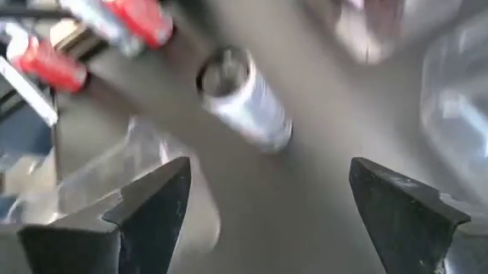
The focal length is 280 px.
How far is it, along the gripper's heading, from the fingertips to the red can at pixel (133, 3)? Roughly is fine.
38 cm
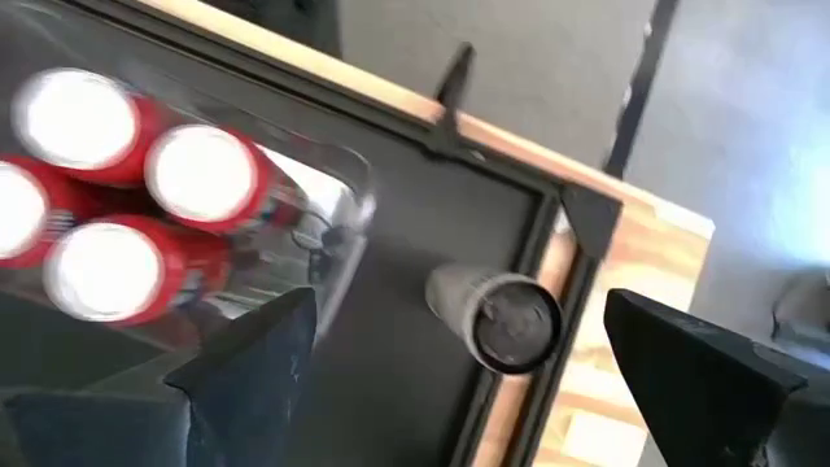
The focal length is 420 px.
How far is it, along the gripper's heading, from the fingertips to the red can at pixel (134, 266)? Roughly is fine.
12 cm
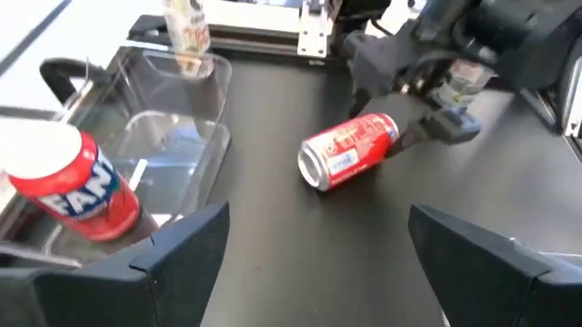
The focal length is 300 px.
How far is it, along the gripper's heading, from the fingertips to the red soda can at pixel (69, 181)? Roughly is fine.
12 cm
